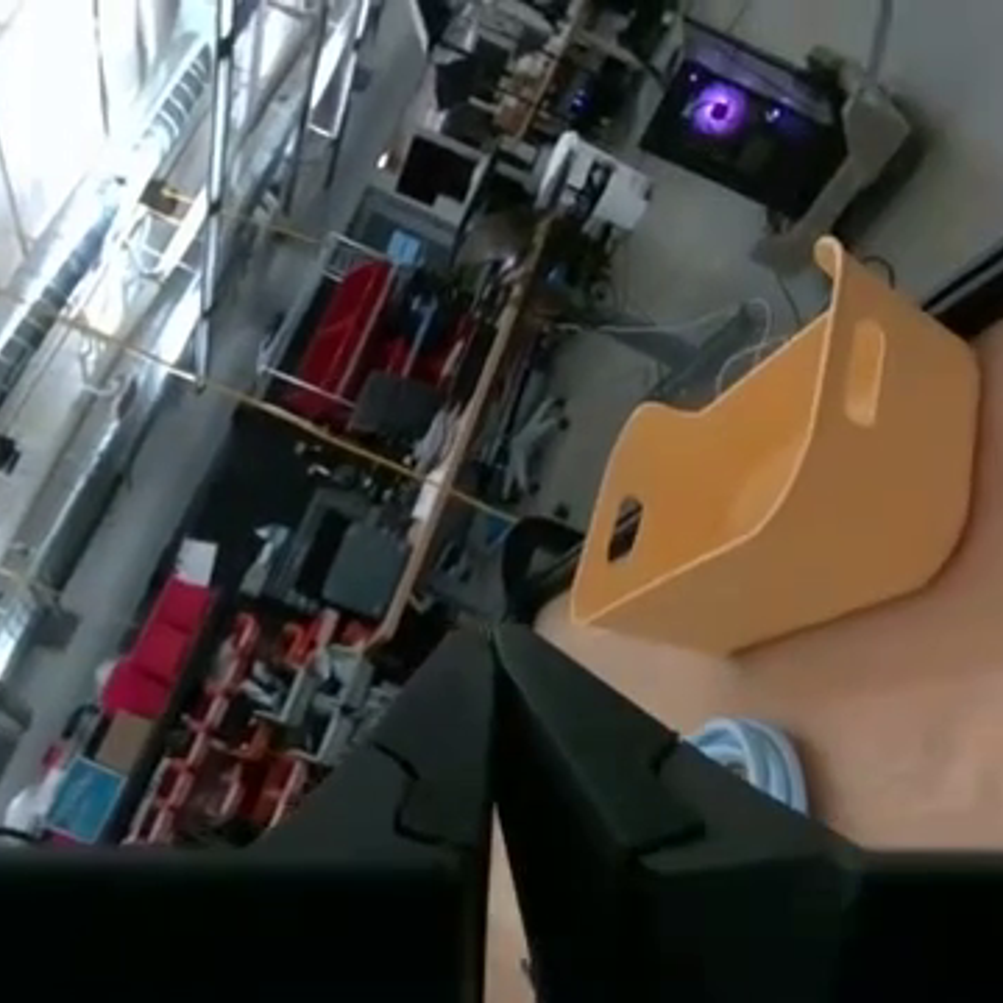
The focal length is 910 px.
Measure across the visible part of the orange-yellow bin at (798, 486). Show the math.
Physical size ≈ 19.2 cm
Opposite edges: (628, 634), (954, 338)
Size in the image = √((954 − 628)² + (634 − 338)²) = 440 px
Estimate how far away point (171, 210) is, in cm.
425.2
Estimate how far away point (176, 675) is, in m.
2.372
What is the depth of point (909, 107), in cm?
250.0
